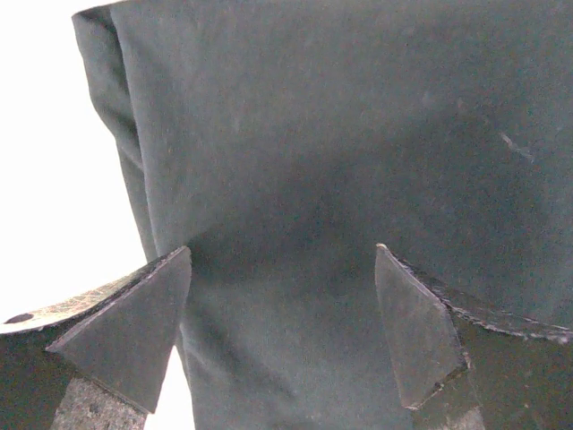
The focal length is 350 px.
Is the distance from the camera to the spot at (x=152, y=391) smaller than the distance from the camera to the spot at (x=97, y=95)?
yes
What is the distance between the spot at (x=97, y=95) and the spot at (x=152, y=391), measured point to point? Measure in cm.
12.6 centimeters
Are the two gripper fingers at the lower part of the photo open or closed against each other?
The two gripper fingers are open, with a gap between them.
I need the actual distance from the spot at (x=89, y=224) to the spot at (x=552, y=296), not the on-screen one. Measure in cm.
22.8 centimeters
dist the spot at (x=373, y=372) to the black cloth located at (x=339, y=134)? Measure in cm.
11.7 centimeters
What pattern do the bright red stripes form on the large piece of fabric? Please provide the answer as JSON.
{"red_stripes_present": false, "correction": "The large piece of fabric has no bright red stripes; it is a plain dark grey."}
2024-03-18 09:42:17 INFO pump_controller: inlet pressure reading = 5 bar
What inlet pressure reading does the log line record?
5 bar
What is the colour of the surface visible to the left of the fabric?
The surface to the left of the fabric is white.
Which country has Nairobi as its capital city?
Kenya
